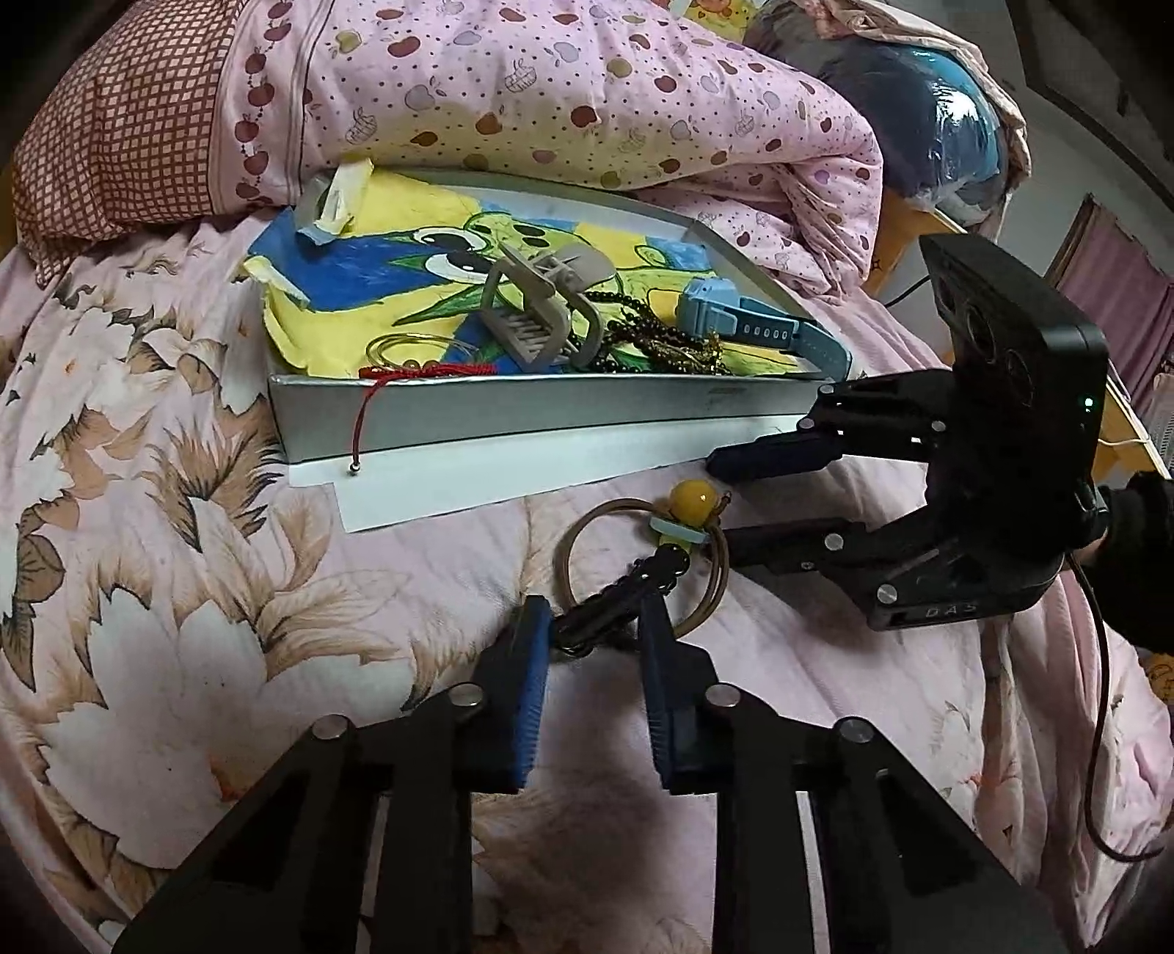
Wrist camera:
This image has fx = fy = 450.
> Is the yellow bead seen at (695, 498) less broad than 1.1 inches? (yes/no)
yes
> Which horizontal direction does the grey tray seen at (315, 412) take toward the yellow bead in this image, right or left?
right
